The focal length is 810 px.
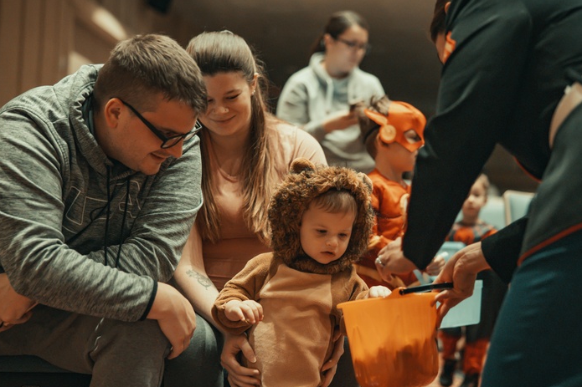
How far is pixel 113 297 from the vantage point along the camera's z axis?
5.27 ft

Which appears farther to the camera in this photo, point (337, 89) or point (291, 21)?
point (291, 21)

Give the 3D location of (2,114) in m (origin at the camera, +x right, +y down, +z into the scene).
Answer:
(-0.60, -0.17, 1.73)

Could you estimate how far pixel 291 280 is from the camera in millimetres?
1829

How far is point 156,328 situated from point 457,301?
615 mm

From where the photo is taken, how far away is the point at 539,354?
1.14 m

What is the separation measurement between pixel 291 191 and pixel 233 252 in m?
0.34

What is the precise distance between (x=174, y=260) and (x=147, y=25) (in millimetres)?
6279

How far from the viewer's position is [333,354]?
184 centimetres

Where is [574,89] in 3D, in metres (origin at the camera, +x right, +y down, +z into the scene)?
(0.42, -0.16, 1.20)

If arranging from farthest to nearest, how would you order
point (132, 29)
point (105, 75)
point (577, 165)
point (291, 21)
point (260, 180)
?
1. point (291, 21)
2. point (132, 29)
3. point (260, 180)
4. point (105, 75)
5. point (577, 165)

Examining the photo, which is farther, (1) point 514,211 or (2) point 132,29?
(2) point 132,29

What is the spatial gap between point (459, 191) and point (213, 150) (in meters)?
0.97

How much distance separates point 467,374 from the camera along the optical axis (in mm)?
4110

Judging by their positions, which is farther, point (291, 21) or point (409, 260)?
point (291, 21)

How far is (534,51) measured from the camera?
4.18 ft

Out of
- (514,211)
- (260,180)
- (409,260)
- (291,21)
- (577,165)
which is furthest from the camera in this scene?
(291,21)

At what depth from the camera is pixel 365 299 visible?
5.23ft

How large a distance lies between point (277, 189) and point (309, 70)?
2306mm

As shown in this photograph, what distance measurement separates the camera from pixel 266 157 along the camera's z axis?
7.01 ft

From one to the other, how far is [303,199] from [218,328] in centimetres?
35

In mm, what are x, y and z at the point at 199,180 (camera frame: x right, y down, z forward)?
(-215, -29, 1936)

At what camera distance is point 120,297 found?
1612 millimetres
